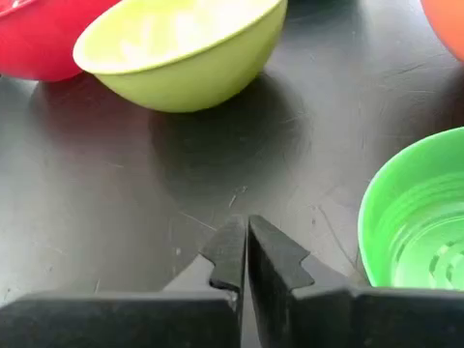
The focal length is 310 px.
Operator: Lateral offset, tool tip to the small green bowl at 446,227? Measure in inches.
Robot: About 3.7 in to the right, I think.
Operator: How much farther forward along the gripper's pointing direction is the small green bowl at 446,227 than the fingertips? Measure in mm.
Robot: Close to 25 mm.
